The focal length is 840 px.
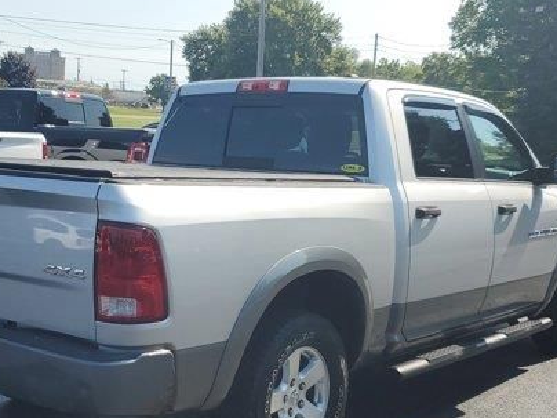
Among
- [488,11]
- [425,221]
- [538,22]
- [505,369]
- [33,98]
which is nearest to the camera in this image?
[425,221]

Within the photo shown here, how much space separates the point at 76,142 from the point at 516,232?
371 inches

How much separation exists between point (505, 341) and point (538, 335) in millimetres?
1445

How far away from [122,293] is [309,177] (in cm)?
151

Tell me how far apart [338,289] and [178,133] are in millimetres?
1849

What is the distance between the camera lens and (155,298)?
3.20 metres

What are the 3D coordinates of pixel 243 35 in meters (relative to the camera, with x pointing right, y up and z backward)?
(-3.34, 16.43, -80.06)

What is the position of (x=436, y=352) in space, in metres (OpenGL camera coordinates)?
(0.92, -0.84, -4.96)

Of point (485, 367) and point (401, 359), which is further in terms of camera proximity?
point (485, 367)

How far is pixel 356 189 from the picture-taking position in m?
4.33

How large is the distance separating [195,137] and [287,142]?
701mm

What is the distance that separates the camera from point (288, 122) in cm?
513

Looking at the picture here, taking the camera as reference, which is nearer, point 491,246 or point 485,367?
point 491,246

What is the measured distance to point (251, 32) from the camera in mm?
79787

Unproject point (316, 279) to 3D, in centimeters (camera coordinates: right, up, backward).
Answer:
(19, -35, -416)

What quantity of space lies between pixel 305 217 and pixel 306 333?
55 cm

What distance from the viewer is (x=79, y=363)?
3127 mm

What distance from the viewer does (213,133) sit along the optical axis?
17.7ft

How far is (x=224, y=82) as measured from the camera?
538 centimetres

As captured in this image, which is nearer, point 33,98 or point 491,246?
point 491,246

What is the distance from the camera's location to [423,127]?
5095 mm

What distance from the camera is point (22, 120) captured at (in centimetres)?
1391

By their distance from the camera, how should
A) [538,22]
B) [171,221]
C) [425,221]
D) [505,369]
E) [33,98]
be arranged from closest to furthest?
1. [171,221]
2. [425,221]
3. [505,369]
4. [33,98]
5. [538,22]
